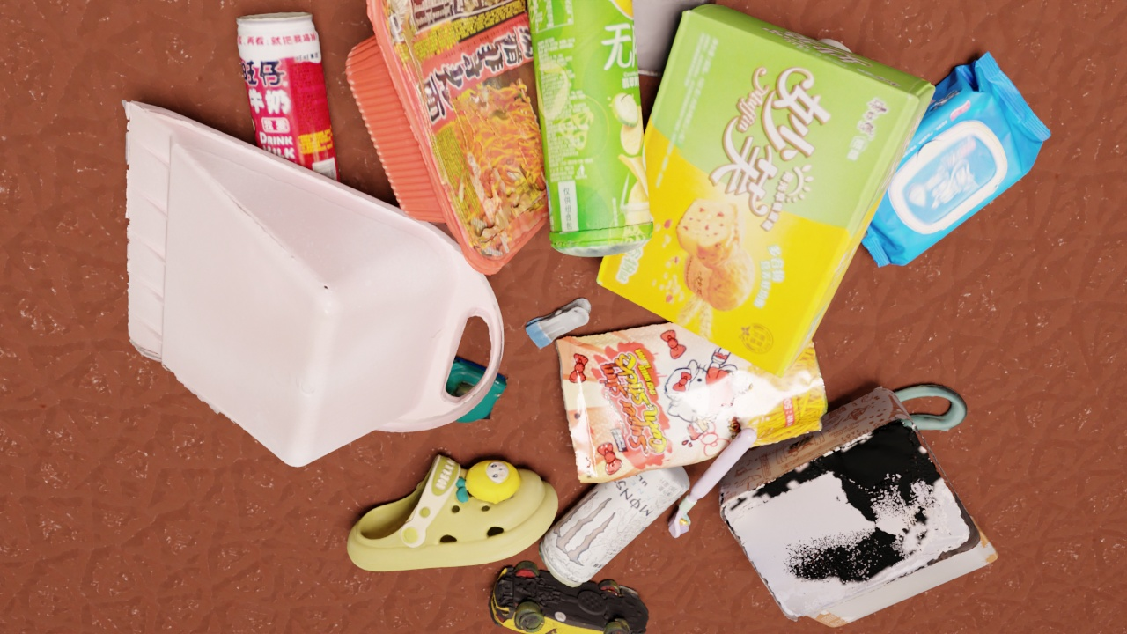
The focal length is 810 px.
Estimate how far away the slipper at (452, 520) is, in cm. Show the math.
Edge pixels: (351, 528), (557, 514)
Actual span parallel to the image plane ≈ 17.9 cm
Span in the image = √((557 − 351)² + (528 − 514)²) = 206 px
Distance from the camera = focal length × actual span / span in the image = 810 × 17.9 / 206 = 70.4 cm
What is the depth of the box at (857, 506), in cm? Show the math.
Edge pixels: (719, 513), (966, 409)
Actual span parallel to the image plane ≈ 23.8 cm
Span in the image = √((966 − 719)² + (513 − 409)²) = 268 px
Distance from the camera = focal length × actual span / span in the image = 810 × 23.8 / 268 = 71.9 cm
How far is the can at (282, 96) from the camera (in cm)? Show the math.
Edge pixels: (275, 12), (298, 164)
Actual span parallel to the image plane ≈ 10.7 cm
Span in the image = √((298 − 275)² + (164 − 12)²) = 154 px
Distance from the camera = focal length × actual span / span in the image = 810 × 10.7 / 154 = 56.3 cm
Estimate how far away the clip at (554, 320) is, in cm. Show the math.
Edge pixels: (529, 337), (590, 303)
Actual span parallel to the image plane ≈ 5.8 cm
Span in the image = √((590 − 529)² + (337 − 303)²) = 70 px
Distance from the camera = focal length × actual span / span in the image = 810 × 5.8 / 70 = 67.1 cm
